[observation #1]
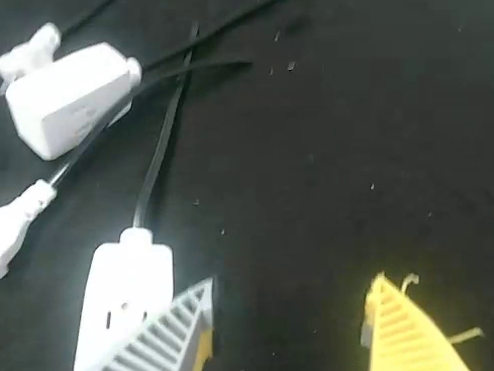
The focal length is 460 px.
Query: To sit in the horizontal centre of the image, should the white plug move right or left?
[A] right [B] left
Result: A
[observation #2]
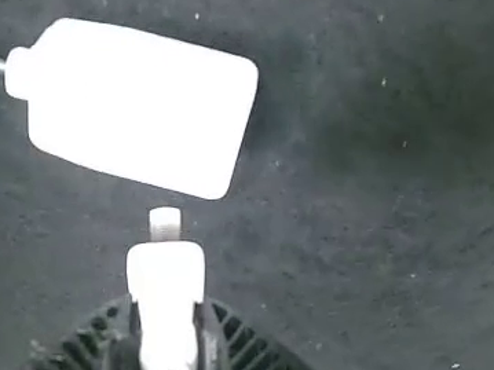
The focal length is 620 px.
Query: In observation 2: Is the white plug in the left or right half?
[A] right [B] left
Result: B
